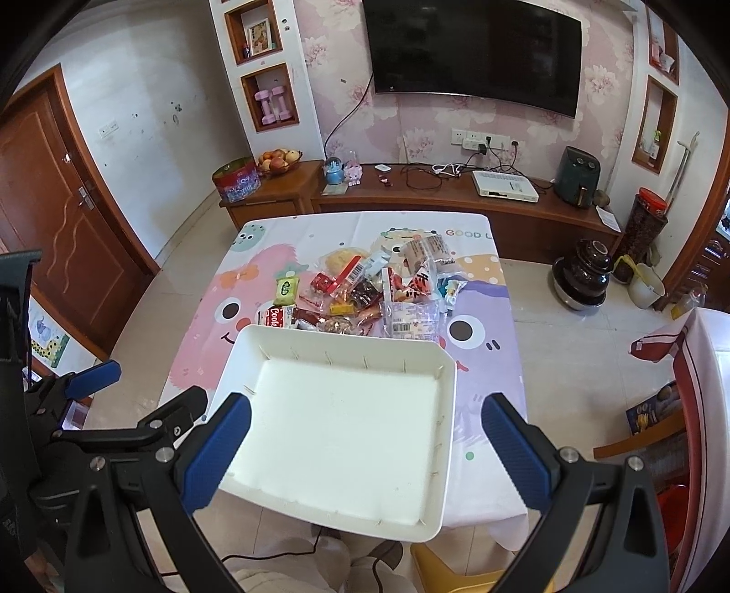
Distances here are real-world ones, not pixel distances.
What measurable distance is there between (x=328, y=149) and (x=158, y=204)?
153.8cm

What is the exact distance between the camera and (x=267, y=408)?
0.41 meters

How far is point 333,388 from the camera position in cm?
41.6

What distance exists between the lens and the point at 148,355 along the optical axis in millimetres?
1326

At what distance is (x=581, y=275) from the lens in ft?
3.46

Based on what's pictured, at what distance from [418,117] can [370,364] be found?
1409mm

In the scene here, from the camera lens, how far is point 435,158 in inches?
55.16

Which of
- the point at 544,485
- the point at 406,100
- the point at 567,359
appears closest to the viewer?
the point at 544,485

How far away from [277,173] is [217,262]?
0.80m

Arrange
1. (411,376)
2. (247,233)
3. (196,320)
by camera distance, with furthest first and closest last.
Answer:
(247,233)
(196,320)
(411,376)

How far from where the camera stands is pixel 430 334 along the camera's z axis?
41.7cm

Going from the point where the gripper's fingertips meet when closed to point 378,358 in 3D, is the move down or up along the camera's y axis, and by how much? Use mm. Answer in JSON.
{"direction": "down", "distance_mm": 29}

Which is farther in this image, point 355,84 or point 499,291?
point 355,84

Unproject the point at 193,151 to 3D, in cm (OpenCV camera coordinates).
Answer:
(-161.2, -151.8, 190.1)

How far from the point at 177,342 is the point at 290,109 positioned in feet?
4.83

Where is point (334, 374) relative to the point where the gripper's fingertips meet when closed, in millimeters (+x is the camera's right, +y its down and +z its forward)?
(-50, 59, 300)

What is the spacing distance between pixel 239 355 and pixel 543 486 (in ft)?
1.35

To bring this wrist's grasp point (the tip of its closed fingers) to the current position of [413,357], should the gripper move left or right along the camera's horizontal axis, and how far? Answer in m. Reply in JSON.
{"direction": "right", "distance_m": 0.065}

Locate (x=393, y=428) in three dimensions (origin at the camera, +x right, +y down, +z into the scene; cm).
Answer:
(3.9, 16.1, 37.0)

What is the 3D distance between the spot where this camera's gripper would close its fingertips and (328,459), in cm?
28.4

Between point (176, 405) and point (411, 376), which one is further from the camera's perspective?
point (411, 376)

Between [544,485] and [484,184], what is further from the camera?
[484,184]

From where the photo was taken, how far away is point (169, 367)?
1259 mm

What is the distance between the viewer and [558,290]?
118.8 cm

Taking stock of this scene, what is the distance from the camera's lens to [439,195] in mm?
1229

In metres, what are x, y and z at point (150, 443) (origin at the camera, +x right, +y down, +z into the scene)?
(-0.094, 0.056, 0.085)

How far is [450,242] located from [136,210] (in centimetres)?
230.5
